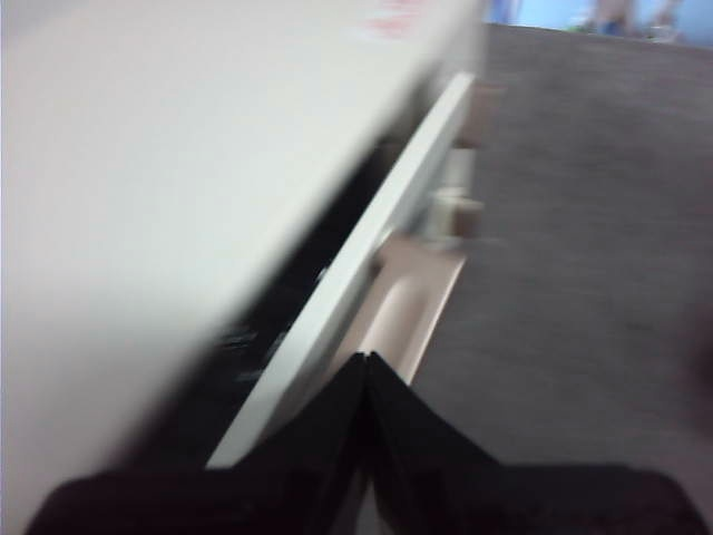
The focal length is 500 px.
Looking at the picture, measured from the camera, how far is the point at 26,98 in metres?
0.204

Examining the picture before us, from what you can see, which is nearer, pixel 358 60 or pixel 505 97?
pixel 358 60

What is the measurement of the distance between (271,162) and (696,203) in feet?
1.165

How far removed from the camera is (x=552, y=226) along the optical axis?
386 mm

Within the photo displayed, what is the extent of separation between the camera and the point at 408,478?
0.074 m

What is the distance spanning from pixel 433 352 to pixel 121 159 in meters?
0.221

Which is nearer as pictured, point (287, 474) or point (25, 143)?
point (287, 474)

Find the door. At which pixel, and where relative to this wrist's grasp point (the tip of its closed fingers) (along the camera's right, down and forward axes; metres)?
[344,289], offset (-0.007, -0.024, 0.023)

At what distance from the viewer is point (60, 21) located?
0.752ft

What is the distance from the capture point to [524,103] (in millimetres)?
479

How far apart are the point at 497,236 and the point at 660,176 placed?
0.144 meters

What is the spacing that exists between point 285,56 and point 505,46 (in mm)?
415

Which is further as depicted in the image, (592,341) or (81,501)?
(592,341)

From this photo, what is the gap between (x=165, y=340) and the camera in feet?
0.470

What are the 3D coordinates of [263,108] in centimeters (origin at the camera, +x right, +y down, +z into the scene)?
(-3.7, -5.8, 18.6)

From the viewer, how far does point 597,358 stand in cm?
31.9

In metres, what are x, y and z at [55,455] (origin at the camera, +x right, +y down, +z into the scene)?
(-0.079, 0.048, 0.129)

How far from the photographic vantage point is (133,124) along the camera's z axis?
19.1 cm
